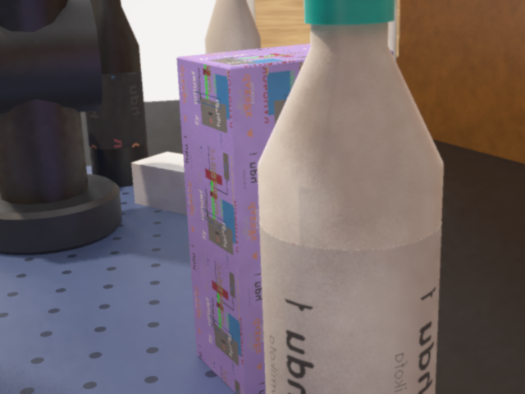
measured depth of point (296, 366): 0.260 m
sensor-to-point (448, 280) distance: 2.102 m
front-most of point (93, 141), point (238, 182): Point (238, 182)
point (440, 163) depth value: 0.252 m
